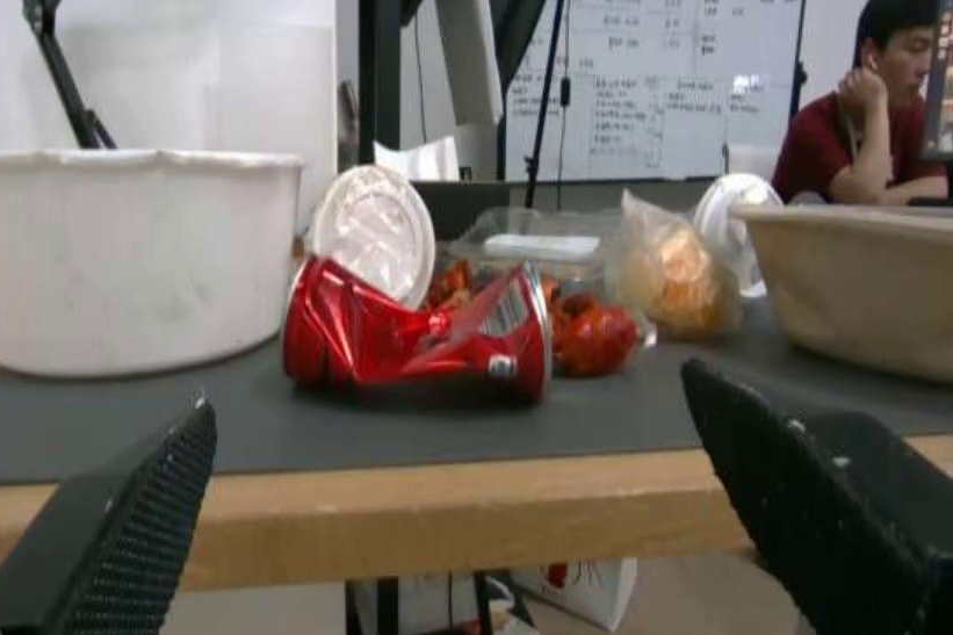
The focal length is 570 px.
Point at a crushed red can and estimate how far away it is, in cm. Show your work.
Pixel: (346, 333)
Opposite edges: (286, 316), (551, 333)
Apparent span = sqrt((551 - 286)^2 + (333 - 316)^2) = 266 px
True span ≈ 12.7 cm
Distance = focal length * true span / apparent span = 570 * 12.7 / 266 = 27.2 cm
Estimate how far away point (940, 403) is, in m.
0.281
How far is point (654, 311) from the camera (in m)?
0.383
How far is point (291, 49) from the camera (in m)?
0.724
